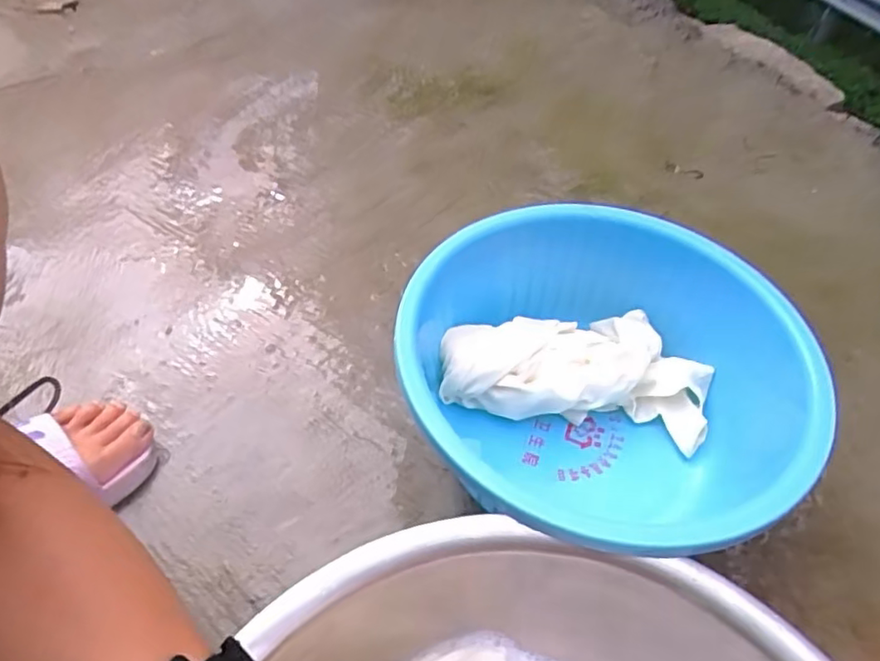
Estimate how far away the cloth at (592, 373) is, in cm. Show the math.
Opposite edges: (443, 337), (708, 392)
True size ≈ 28.1 cm
Apparent size = √((708 - 443)² + (392 - 337)²) = 271 px
Focal length ≈ 620 px
Depth = focal length × true size / apparent size = 620 × 28.1 / 271 = 64.3 cm
